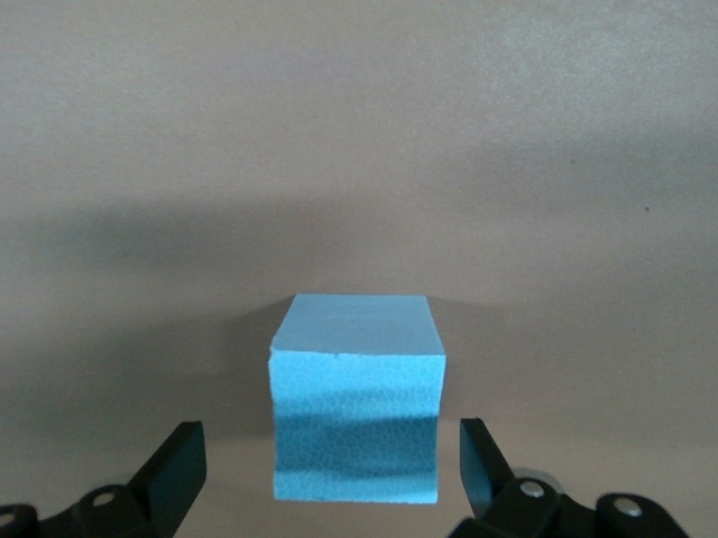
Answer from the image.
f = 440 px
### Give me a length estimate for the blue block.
7.8 centimetres

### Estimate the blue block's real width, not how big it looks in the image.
5.2 centimetres

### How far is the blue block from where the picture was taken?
13.1 centimetres

